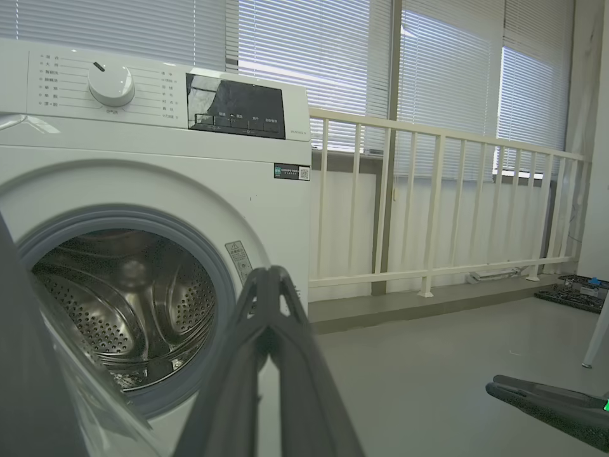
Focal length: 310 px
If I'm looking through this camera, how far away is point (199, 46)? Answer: Roughly 44.4 in
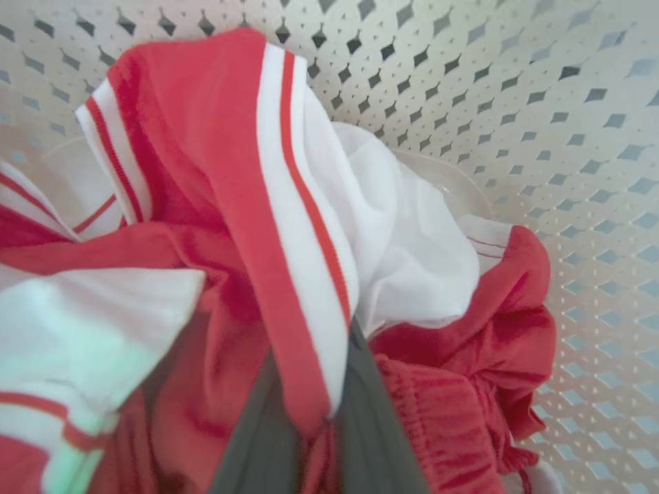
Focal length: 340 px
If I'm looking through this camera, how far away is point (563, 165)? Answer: Roughly 4.8 in
